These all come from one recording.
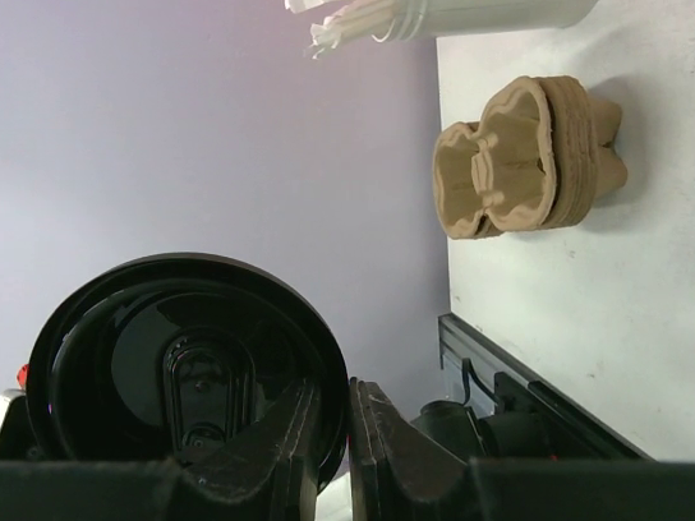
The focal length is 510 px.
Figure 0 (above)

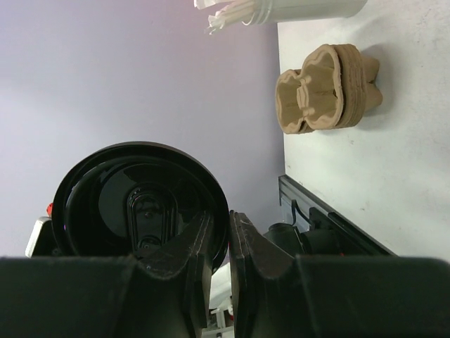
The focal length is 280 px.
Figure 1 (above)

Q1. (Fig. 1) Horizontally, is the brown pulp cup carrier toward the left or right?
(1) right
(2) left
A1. 1

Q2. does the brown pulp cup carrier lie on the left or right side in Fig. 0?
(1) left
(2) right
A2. 2

